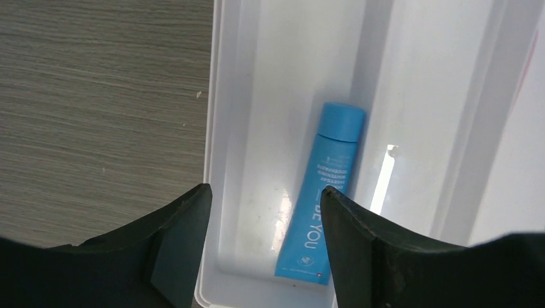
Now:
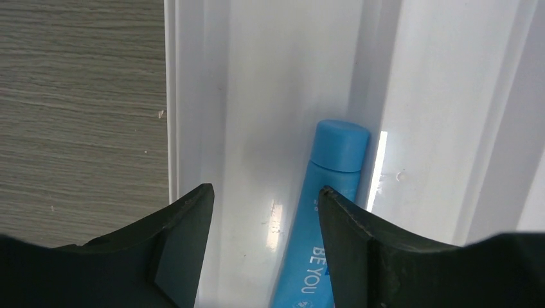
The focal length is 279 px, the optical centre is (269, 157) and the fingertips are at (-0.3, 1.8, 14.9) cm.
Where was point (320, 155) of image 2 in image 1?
[325, 127]
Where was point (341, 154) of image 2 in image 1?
[342, 126]
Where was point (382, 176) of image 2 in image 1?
[375, 152]
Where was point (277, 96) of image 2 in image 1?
[292, 82]
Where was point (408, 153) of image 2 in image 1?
[397, 133]
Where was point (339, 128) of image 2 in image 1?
[340, 106]
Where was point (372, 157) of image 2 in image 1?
[367, 134]
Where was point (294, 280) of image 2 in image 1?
[299, 236]
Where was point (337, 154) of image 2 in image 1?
[338, 126]
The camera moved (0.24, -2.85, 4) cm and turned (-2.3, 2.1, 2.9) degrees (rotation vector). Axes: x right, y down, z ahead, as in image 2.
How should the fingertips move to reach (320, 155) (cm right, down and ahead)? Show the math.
Match in image 1: (325, 127)
Lens distortion: small
Corrected for the turn = (325, 127) rotated by (2.3, -2.1, -2.9) degrees = (313, 113)
Shift in y = 113 - 155 = -42 px
Pixels from centre = 113 - 157 = -44 px
Depth = (focal length * move down - pixels from centre * move ahead) / shift = (279 * (-2.85) - (-44) * 4) / (-42) = (-795.15 - (-176)) / (-42) = -619.15 / (-42) = 14.7 cm
Right of the camera = (x - centre x) * depth / focal length = (320 - 269) * 14.7 / 279 = 2.7 cm
Down from the camera = (y - centre y) * depth / focal length = (155 - 157) * 14.7 / 279 = -0.1 cm
From the fingertips = (right, down, depth) - fingertips = (2.7, -0.1, 14.7) - (-0.3, 1.8, 14.9) = (3.0, -1.9, -0.2) cm
Between the fingers? maybe
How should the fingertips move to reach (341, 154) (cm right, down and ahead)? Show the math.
Match in image 1: (342, 126)
Lens distortion: small
Corrected for the turn = (342, 126) rotated by (2.3, -2.1, -2.9) degrees = (330, 112)
Shift in y = 112 - 154 = -42 px
Pixels from centre = 112 - 157 = -45 px
Depth = (focal length * move down - pixels from centre * move ahead) / shift = (279 * (-2.85) - (-45) * 4) / (-42) = (-795.15 - (-180)) / (-42) = -615.15 / (-42) = 14.6 cm
Right of the camera = (x - centre x) * depth / focal length = (341 - 269) * 14.6 / 279 = 3.8 cm
Down from the camera = (y - centre y) * depth / focal length = (154 - 157) * 14.6 / 279 = -0.2 cm
From the fingertips = (right, down, depth) - fingertips = (3.8, -0.2, 14.6) - (-0.3, 1.8, 14.9) = (4.1, -2.0, -0.3) cm
Between the fingers? maybe
